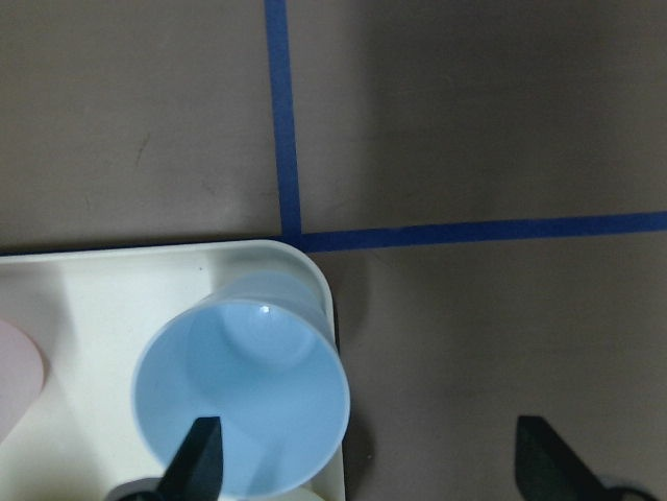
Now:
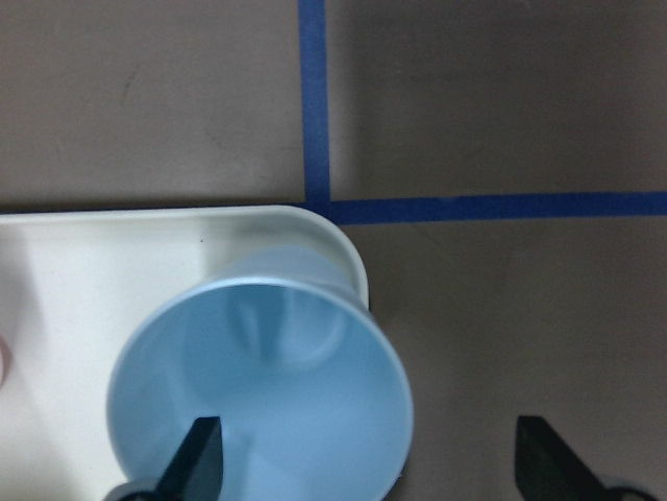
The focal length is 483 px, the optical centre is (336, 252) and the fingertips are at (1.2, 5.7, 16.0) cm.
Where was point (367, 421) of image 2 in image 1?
[326, 406]
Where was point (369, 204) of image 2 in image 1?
[333, 235]
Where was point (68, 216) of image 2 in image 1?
[95, 253]
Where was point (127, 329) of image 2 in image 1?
[143, 341]
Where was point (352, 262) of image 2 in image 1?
[320, 284]
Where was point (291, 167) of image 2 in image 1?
[269, 208]
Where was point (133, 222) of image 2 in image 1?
[147, 256]
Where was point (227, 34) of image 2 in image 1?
[217, 110]
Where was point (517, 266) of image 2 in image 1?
[454, 281]
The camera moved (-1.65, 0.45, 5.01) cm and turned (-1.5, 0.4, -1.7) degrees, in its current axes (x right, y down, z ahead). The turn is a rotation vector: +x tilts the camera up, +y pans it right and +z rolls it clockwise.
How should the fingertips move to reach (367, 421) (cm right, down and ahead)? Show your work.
Match in image 1: (326, 406)
Lens distortion: small
Corrected for the turn = (326, 406) rotated by (1.5, -0.4, 1.7) degrees = (318, 392)
Shift in x = 318 - 367 = -49 px
Pixels from centre = 318 - 336 = -18 px
Depth = (focal length × move right - pixels from centre × move ahead) / shift = (483 × (-1.65) - (-18) × 5.01) / (-49) = (-796.95 - (-90.18)) / (-49) = -706.77 / (-49) = 14.4 cm
Right of the camera = (x - centre x) × depth / focal length = (367 - 336) × 14.4 / 483 = 0.9 cm
Down from the camera = (y - centre y) × depth / focal length = (421 - 252) × 14.4 / 483 = 5.0 cm
Offset = (right, down, depth) - fingertips = (0.9, 5.0, 14.4) - (1.2, 5.7, 16.0) = (-0.3, -0.7, -1.6) cm
If I closed now, would that point be between the fingertips? yes
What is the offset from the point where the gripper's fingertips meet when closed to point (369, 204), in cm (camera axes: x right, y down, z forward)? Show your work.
Match in image 1: (333, 235)
Lens distortion: small
Corrected for the turn = (333, 235) rotated by (1.5, -0.4, 1.7) degrees = (330, 222)
Shift in x = 330 - 369 = -39 px
Pixels from centre = 330 - 336 = -6 px
Depth = (focal length × move right - pixels from centre × move ahead) / shift = (483 × (-1.65) - (-6) × 5.01) / (-39) = (-796.95 - (-30.06)) / (-39) = -766.89 / (-39) = 19.7 cm
Right of the camera = (x - centre x) × depth / focal length = (369 - 336) × 19.7 / 483 = 1.3 cm
Down from the camera = (y - centre y) × depth / focal length = (204 - 252) × 19.7 / 483 = -2.0 cm
Offset = (right, down, depth) - fingertips = (1.3, -2.0, 19.7) - (1.2, 5.7, 16.0) = (0.1, -7.7, 3.7) cm
If I closed now, would that point be between the fingertips? no
